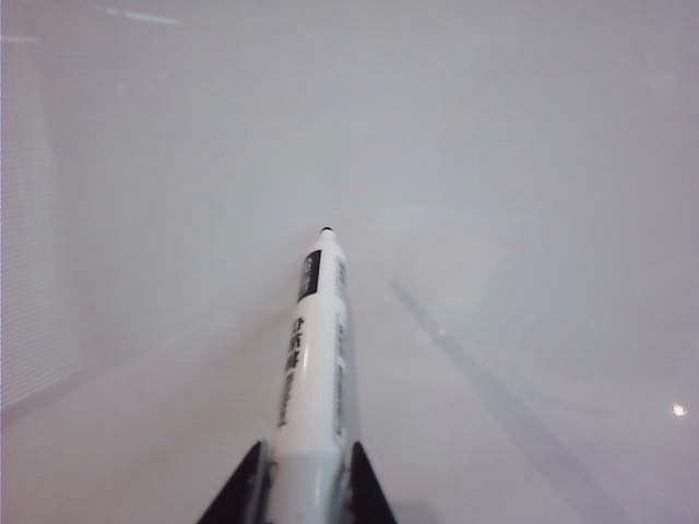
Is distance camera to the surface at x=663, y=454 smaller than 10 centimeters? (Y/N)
N
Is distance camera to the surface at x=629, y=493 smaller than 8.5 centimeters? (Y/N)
N
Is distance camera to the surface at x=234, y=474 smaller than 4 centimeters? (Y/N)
N
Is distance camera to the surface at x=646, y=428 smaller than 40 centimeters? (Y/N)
Y
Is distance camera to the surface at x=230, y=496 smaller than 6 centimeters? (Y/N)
N
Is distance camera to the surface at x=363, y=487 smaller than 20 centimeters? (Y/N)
Y
